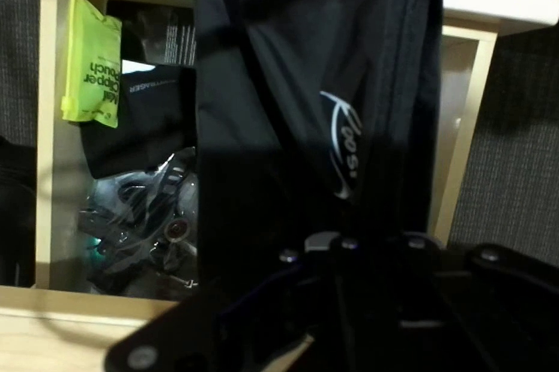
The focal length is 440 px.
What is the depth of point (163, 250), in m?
0.405
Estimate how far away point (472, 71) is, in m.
0.328
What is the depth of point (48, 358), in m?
0.234
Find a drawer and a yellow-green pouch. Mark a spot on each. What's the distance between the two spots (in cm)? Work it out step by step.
Drawer: at (44, 206), depth ≈ 34.9 cm
Yellow-green pouch: at (95, 66), depth ≈ 35.7 cm
Difference across the image ≈ 11.9 cm
Depth difference = 35.7 − 34.9 = 0.8 cm
Distance = √(difference across the image² + depth difference²) = √(11.9² + 0.8²) = 11.9 cm
